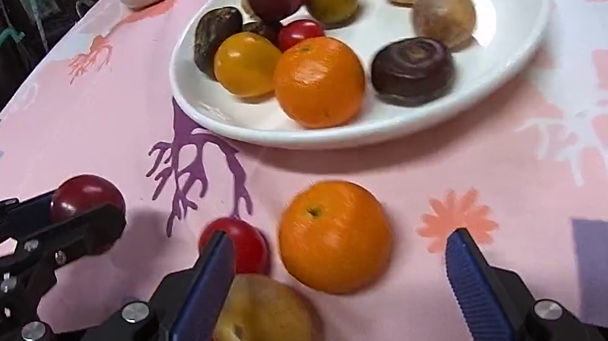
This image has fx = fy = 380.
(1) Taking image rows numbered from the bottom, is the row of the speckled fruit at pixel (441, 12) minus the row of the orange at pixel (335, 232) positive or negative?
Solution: Positive
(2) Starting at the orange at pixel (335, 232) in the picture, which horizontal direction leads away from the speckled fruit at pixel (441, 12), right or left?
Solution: Left
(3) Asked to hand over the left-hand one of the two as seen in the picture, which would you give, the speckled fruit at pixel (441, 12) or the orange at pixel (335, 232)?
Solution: The orange
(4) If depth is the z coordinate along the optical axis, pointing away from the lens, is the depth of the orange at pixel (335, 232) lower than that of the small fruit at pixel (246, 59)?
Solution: Yes
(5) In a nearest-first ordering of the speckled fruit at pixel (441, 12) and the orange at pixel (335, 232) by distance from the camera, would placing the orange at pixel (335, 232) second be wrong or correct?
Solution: Wrong
